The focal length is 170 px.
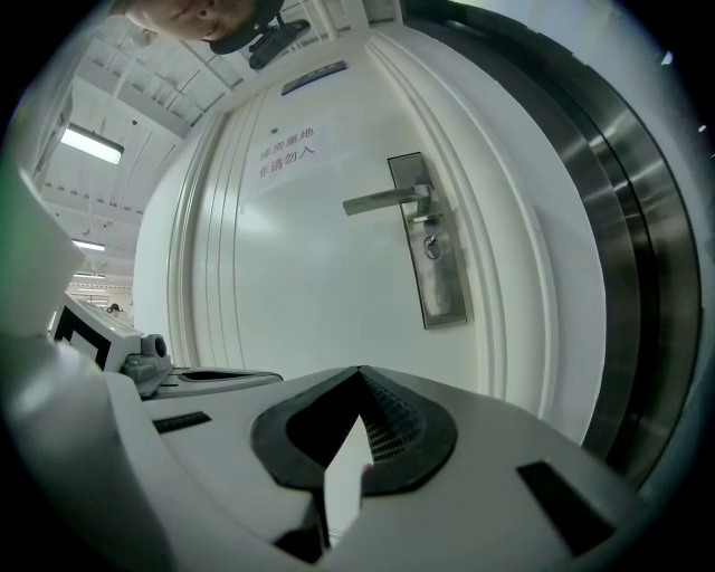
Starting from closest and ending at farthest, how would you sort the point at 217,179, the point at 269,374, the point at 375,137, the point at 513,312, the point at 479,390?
the point at 269,374, the point at 513,312, the point at 479,390, the point at 375,137, the point at 217,179

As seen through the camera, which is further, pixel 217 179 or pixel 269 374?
pixel 217 179

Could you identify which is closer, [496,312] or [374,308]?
[496,312]

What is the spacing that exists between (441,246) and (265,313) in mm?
372

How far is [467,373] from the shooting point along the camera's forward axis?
0.226 m

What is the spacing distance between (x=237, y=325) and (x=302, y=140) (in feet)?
1.688

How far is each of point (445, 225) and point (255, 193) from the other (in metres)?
0.472

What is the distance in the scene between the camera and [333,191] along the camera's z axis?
0.319 metres

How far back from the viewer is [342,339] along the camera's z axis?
0.955ft

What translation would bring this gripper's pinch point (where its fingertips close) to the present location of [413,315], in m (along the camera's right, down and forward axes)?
(0.094, -0.003, 0.155)

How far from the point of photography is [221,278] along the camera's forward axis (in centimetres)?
39.1

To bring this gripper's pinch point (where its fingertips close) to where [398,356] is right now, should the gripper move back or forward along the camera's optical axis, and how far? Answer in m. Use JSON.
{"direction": "forward", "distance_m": 0.155}

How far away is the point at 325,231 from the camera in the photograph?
31.7 centimetres

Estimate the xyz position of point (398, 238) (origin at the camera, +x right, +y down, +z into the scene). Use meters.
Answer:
(0.066, -0.078, 0.278)

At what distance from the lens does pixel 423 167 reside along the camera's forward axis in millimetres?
266

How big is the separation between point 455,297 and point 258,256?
0.413 meters

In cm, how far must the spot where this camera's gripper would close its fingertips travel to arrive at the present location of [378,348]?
17.9

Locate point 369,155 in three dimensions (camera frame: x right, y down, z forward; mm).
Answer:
(20, -271, 303)

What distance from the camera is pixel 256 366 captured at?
33.8 centimetres

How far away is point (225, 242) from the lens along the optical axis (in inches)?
15.69

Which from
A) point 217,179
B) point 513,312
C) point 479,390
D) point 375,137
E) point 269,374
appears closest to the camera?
point 269,374

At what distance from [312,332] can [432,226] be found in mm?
285

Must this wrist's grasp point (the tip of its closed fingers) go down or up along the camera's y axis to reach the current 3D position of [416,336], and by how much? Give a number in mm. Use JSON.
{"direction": "down", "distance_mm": 32}

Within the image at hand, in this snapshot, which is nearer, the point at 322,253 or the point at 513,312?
the point at 513,312

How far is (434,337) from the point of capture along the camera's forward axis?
24.9cm

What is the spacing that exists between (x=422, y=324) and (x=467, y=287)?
91 mm

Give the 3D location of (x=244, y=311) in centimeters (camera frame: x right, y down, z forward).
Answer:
(-27.8, 6.4, 35.7)
